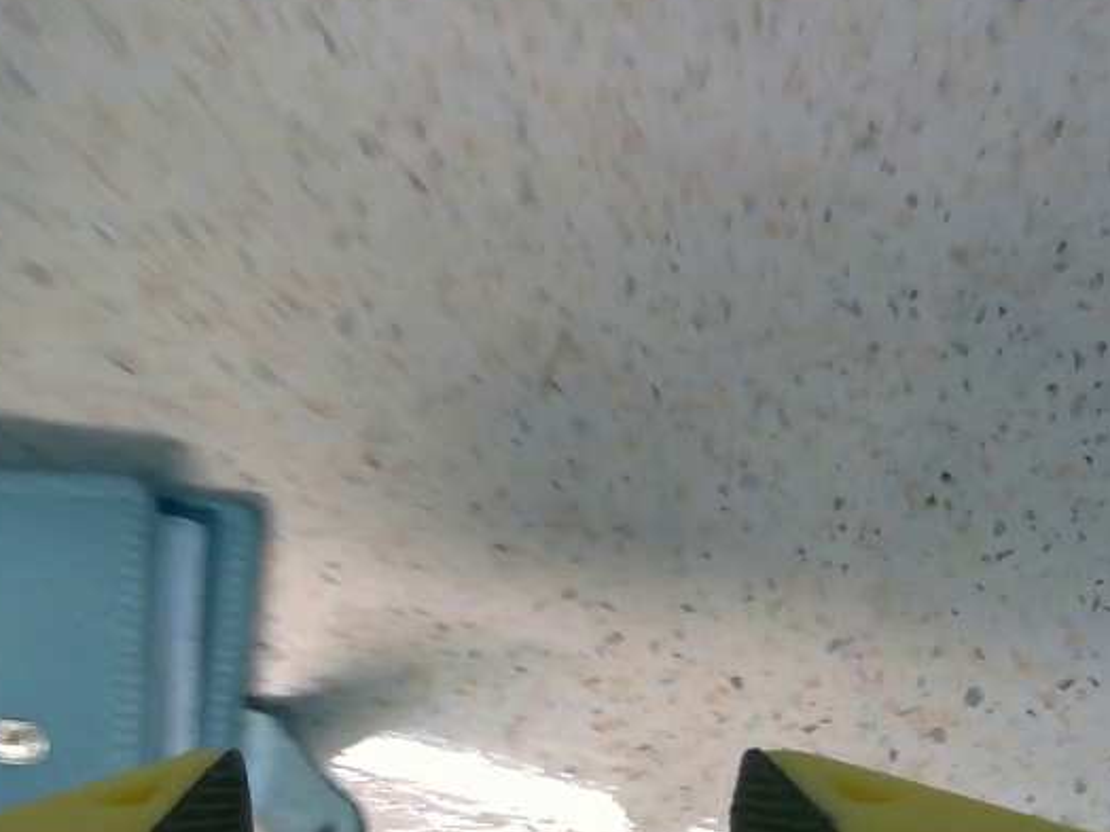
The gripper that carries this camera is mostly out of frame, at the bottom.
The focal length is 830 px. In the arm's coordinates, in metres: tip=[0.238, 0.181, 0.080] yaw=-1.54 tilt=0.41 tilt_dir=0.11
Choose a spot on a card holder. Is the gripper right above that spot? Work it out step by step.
Card holder: pixel (18, 644)
Going straight down, the gripper lands at: (503, 637)
Error right in the image ≈ -0.091 m
Error up in the image ≈ 0.002 m
Image right, in the arm's axes = (cos(yaw), sin(yaw)) = (cos(-1.54), sin(-1.54)) = (0.031, -1.000)
Image up, in the arm's axes = (-sin(yaw), cos(yaw)) = (1.000, 0.031)
Move = error right × image right + error up × image up = -0.091 × (0.031, -1.000) + 0.002 × (1.000, 0.031) = (-0.001, 0.091) m
New position = tip + move = (0.238, 0.181) + (-0.001, 0.091) = (0.237, 0.272) m
Length of the move = √((-0.001)² + 0.091²) = 0.091 m
Lined up (within 0.02 m)? 0.091 ≥ 0.02, so no
